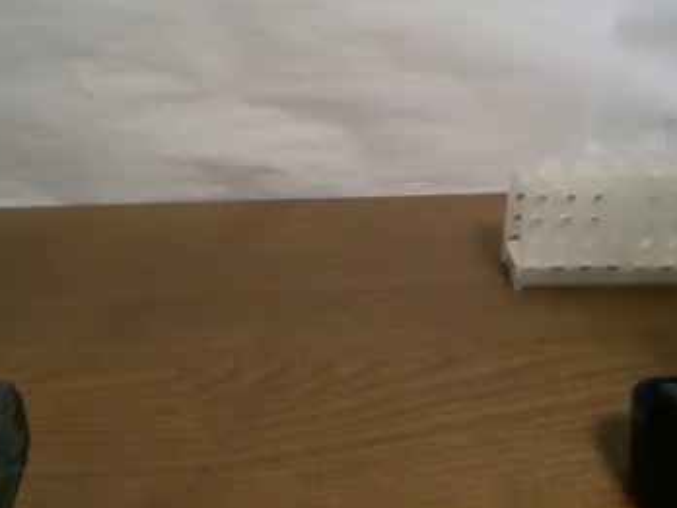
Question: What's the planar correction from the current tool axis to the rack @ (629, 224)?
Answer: It's 20.8 centimetres right and 16.5 centimetres down in the gripper's frame.

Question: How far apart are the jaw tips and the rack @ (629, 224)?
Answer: Around 44.9 centimetres to the rack @ (629, 224).

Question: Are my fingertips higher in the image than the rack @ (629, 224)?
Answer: No.

